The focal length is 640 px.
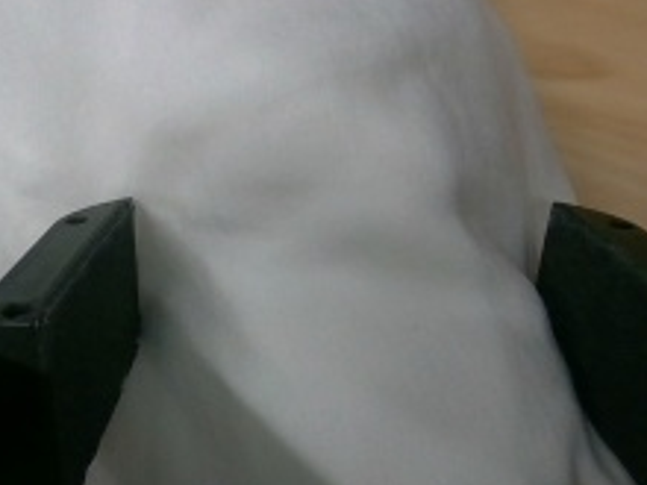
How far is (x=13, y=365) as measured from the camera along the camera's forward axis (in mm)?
66

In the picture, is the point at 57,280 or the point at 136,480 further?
the point at 136,480

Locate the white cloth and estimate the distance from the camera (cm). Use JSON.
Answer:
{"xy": [239, 163], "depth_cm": 10.0}

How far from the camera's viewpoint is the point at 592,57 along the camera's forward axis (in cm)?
16.3

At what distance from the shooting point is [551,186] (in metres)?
0.13

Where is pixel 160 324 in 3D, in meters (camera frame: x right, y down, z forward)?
(-0.026, 0.013, 0.099)

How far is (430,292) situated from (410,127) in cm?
2.7

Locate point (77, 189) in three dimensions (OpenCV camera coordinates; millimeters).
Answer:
(-46, -10, 115)

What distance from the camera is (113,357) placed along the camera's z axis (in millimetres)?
86

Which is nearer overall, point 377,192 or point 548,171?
point 377,192

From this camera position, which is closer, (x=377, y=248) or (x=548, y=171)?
(x=377, y=248)

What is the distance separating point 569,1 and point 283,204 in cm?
11.6

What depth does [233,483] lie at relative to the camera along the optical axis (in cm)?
9.0

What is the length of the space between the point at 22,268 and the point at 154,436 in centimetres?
3.3

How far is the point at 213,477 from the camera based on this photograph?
91 millimetres

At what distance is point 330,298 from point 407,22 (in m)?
0.06

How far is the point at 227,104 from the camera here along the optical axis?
0.341ft

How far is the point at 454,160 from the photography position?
0.10 meters
